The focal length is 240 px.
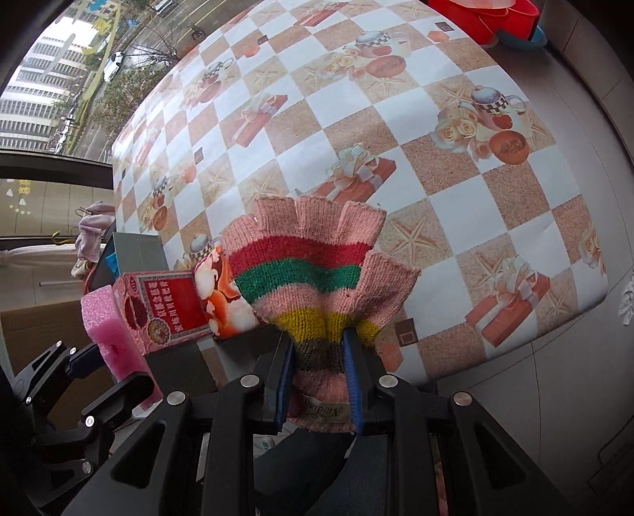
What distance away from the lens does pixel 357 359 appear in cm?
9.2

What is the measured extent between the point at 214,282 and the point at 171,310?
2.10 inches

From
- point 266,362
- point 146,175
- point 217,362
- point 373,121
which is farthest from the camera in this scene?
point 146,175

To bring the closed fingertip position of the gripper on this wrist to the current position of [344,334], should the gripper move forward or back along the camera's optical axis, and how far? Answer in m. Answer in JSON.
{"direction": "back", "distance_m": 0.020}

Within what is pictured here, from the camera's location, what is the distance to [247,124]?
29.0 cm

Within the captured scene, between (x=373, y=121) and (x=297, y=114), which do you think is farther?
(x=297, y=114)

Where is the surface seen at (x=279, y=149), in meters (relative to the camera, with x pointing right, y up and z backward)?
(-0.050, 0.152, -0.274)

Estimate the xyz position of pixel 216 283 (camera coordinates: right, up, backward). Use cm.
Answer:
(-10.4, -1.2, -23.2)

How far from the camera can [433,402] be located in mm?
68

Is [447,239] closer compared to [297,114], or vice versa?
[447,239]

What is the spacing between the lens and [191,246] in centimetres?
33.4

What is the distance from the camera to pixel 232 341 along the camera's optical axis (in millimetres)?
309

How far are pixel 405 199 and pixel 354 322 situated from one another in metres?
0.163

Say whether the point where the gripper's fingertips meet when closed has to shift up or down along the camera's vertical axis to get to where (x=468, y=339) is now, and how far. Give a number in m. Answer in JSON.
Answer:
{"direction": "down", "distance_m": 0.031}

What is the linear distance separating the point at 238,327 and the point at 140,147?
1.658 ft

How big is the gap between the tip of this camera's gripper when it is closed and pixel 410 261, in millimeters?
141

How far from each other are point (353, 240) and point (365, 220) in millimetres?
16

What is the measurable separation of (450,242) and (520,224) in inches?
3.32

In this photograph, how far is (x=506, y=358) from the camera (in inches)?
25.09

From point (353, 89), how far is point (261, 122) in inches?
5.14

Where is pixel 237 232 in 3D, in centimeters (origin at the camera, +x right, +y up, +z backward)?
(-4.4, 2.1, -12.4)

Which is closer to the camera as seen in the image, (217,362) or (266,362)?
(266,362)

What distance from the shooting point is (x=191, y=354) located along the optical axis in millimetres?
321

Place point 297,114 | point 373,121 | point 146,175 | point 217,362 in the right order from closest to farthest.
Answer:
point 373,121 < point 297,114 < point 217,362 < point 146,175

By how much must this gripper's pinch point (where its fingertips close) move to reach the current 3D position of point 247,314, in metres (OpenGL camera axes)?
(-0.069, -0.004, -0.092)

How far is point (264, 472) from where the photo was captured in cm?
30.3

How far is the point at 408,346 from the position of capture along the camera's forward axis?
0.740 ft
